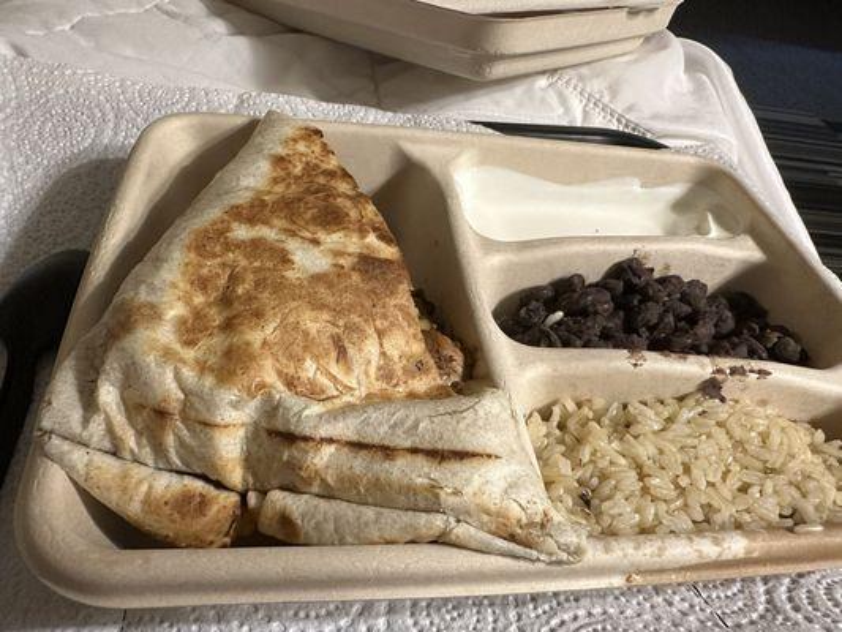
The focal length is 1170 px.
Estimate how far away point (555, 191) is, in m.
0.444
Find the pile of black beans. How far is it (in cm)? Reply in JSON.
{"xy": [650, 318], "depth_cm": 39.7}
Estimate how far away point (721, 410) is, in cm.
37.9
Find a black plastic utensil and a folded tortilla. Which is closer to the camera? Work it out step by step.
Black plastic utensil: pixel (574, 135), depth ≈ 47.8 cm
Folded tortilla: pixel (297, 361), depth ≈ 32.1 cm
Compare the depths: 32.1 < 47.8
Answer: folded tortilla
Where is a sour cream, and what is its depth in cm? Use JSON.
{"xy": [585, 207], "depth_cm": 44.8}
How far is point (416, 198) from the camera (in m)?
0.421
